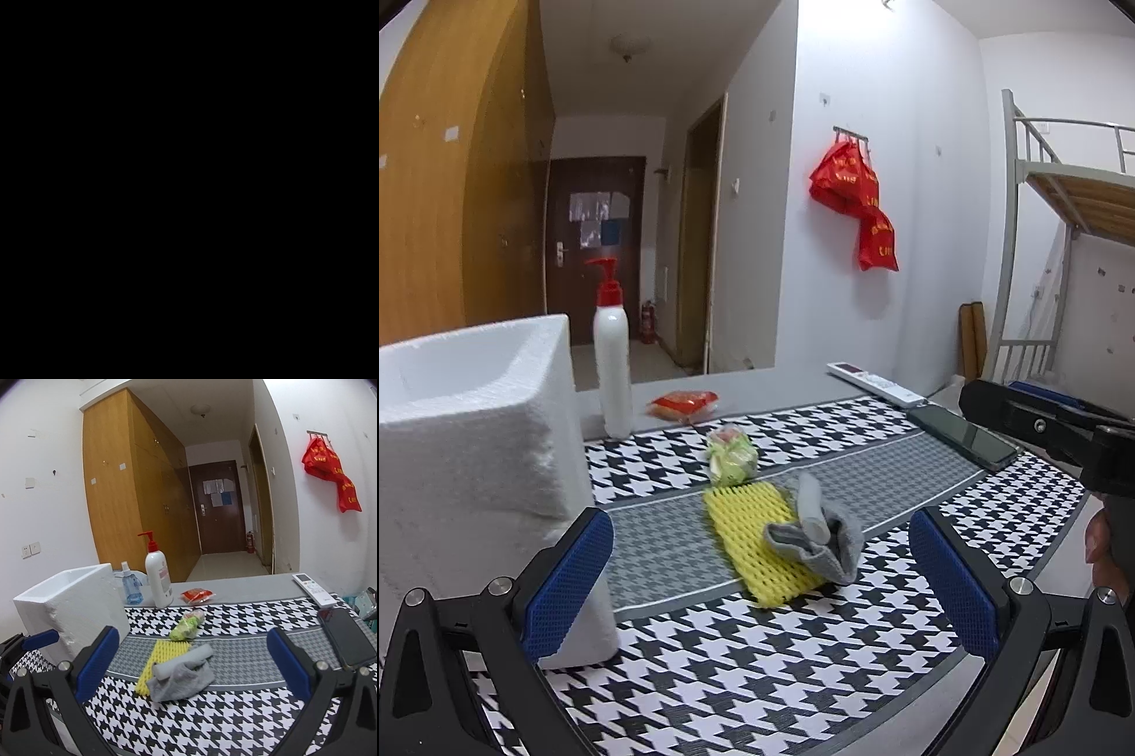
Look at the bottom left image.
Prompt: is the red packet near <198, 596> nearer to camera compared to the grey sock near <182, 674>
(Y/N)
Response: N

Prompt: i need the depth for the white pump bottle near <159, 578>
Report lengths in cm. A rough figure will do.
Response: 43 cm

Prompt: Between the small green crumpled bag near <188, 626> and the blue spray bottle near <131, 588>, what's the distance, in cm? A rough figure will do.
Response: 25 cm

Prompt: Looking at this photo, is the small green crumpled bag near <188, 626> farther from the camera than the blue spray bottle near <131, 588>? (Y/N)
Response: N

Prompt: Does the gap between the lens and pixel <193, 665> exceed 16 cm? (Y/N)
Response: Y

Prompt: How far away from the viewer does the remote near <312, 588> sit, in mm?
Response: 363 mm

